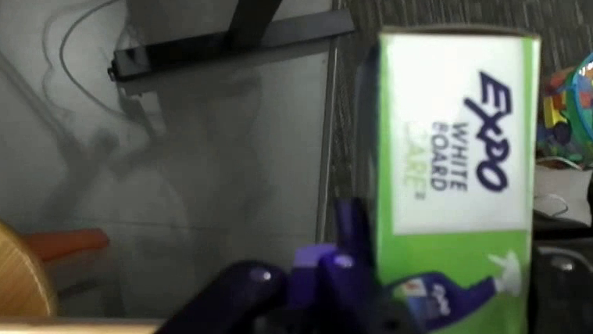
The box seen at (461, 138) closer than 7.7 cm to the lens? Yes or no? No
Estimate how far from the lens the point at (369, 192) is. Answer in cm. The camera is 13.6 cm from the point at (369, 192).
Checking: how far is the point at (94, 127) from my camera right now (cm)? The camera is 139.1 cm from the point at (94, 127).
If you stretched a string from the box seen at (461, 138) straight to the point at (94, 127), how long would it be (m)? My estimate is 1.367 m.
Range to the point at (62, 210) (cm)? The point at (62, 210) sits about 135.1 cm away.
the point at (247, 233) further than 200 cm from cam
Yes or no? No
